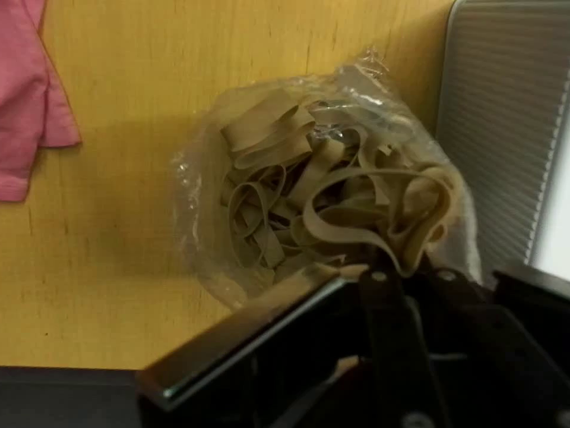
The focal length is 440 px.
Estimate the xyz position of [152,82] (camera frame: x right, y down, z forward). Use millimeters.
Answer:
(-108, -108, 368)

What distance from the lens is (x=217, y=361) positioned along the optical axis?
95 millimetres

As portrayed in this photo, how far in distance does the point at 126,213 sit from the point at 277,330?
0.342m

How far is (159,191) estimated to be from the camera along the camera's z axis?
1.330 ft

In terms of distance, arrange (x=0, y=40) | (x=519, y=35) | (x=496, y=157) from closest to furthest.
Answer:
(x=519, y=35) → (x=496, y=157) → (x=0, y=40)

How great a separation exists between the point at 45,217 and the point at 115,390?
21.2cm

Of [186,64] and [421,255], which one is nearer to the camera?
[421,255]

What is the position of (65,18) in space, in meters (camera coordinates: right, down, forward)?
(-0.169, -0.151, 0.351)

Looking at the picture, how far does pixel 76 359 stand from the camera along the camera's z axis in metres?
0.480

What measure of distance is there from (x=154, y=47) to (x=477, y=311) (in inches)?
13.12

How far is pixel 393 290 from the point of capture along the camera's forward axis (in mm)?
122

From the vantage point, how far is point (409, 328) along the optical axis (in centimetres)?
9.9

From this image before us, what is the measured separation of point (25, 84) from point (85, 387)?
0.326 m

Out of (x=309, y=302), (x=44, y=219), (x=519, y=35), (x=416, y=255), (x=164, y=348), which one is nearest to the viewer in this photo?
(x=309, y=302)

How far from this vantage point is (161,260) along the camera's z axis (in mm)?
433

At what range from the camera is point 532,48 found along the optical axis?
0.785 ft

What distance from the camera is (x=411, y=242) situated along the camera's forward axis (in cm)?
14.9

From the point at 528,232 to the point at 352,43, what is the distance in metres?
0.202

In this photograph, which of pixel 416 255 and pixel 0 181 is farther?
pixel 0 181

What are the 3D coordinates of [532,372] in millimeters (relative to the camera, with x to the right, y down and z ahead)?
(50, 32, 84)

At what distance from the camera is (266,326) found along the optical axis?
106 mm

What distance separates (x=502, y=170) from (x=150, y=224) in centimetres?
30.6
